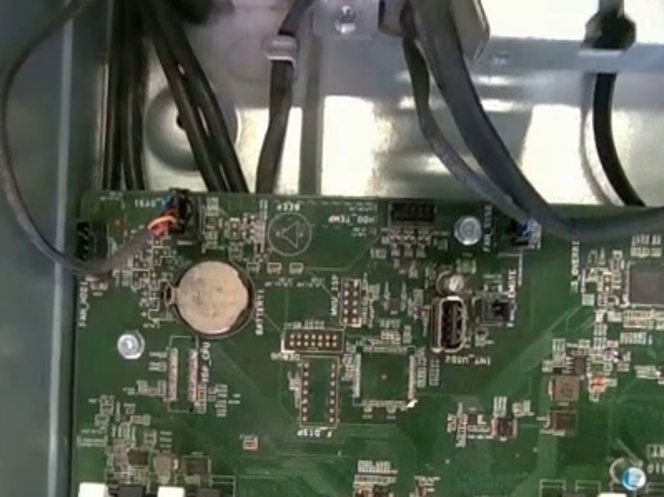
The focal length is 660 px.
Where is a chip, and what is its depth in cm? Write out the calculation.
Pixel: (649, 278)
Opposite edges: (649, 261), (649, 305)
Span in the image = 305 - 261 = 44 px
True span ≈ 1.2 cm
Depth = focal length · true span / span in the image = 660 · 1.2 / 44 = 18.0 cm
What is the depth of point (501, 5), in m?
0.105
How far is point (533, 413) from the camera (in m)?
0.187
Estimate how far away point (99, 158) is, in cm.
19.9
